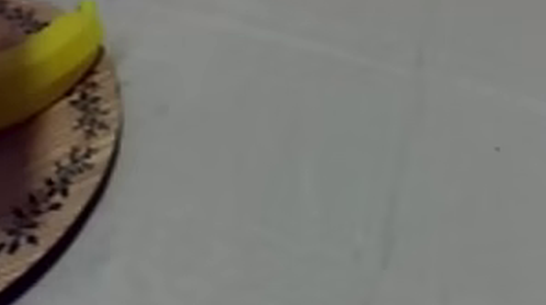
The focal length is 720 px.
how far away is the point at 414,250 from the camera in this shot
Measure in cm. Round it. 35 cm
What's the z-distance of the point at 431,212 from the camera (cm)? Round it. 37 cm
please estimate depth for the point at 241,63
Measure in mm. 447 mm
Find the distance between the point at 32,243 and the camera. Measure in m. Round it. 0.31 m
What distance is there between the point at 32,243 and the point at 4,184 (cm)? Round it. 5 cm
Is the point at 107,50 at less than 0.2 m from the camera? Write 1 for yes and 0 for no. 0
